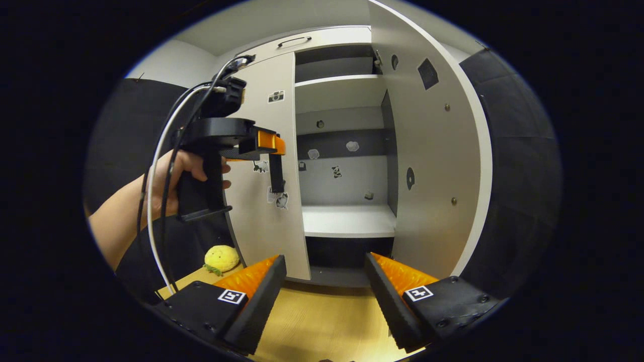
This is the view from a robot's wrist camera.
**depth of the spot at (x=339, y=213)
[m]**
Estimated at 0.55 m.

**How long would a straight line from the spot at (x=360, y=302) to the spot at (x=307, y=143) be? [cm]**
My estimate is 74 cm.

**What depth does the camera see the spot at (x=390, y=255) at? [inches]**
About 15 in.

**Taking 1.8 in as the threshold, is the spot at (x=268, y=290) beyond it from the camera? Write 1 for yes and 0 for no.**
1

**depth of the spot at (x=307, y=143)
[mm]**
It's 664 mm away.

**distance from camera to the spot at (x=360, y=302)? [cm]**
Around 40 cm.

